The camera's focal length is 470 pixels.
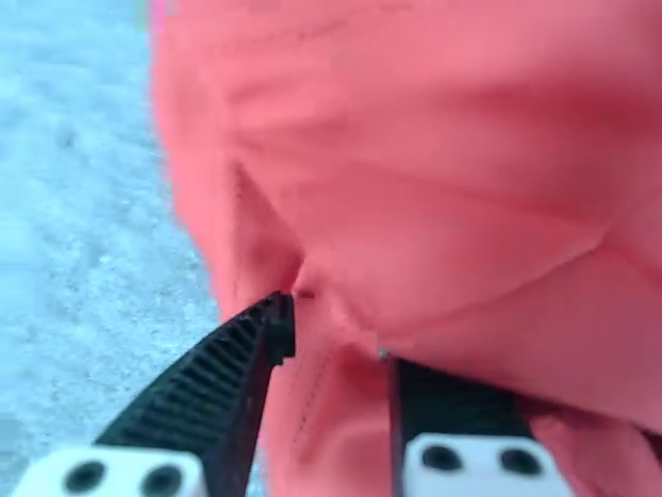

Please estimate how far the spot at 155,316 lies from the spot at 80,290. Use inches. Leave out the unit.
0.9
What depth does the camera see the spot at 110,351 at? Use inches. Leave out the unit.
6.4
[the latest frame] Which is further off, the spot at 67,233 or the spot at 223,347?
spot at 67,233
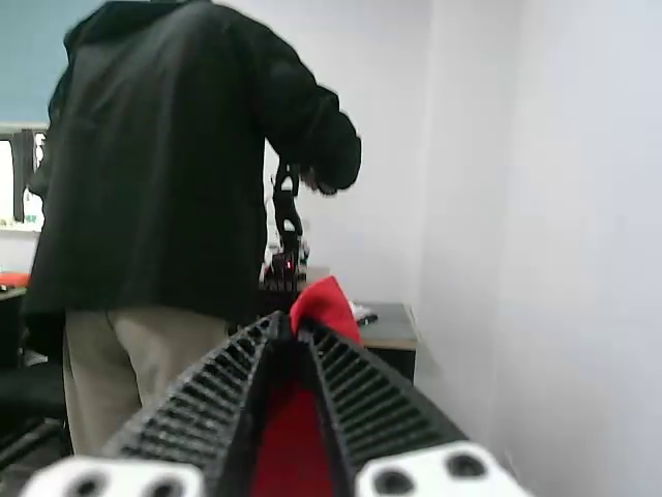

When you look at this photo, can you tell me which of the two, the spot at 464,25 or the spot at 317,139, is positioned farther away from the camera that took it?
spot at 464,25
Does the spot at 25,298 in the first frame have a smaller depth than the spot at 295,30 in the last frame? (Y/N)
Y
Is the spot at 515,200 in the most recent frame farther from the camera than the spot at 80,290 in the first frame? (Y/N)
Y
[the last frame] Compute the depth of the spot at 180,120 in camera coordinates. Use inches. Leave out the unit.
24.8
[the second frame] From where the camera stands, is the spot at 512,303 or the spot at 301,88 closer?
spot at 301,88
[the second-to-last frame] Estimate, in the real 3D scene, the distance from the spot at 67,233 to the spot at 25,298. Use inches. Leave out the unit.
1.3
